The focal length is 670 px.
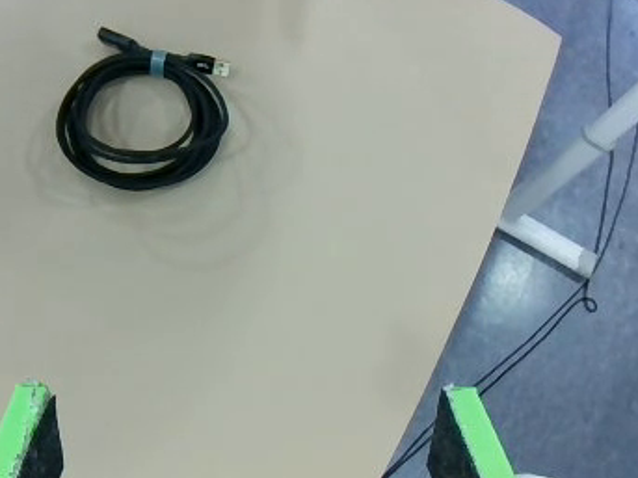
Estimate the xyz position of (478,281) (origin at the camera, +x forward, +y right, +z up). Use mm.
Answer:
(1475, 358, -95)

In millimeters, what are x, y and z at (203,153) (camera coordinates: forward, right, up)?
(490, -84, 63)

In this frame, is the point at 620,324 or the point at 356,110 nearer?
the point at 356,110

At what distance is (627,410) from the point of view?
4.736 ft

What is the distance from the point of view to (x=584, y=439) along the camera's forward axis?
1410 millimetres

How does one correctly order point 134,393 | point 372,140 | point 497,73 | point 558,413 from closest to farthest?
point 134,393 < point 372,140 < point 497,73 < point 558,413

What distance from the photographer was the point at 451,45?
1.876ft

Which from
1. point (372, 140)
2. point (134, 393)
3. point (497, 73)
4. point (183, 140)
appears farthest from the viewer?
point (497, 73)

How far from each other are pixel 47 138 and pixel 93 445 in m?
0.238

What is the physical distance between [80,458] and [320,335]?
0.630 ft

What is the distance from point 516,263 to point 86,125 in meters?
1.203

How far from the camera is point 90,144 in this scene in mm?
472

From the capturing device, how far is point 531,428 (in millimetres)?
1400

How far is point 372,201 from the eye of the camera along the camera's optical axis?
20.41 inches

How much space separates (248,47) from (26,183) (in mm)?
211

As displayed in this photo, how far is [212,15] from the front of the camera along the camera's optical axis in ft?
1.783

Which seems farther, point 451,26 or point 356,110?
point 451,26

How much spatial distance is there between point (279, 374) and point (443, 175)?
20.4cm

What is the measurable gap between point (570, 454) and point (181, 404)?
1209mm

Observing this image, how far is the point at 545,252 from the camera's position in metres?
1.498

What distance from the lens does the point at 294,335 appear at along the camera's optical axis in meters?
0.481

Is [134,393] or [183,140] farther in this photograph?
[183,140]

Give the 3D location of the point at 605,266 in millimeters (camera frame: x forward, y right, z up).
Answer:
(1535, 695, -68)
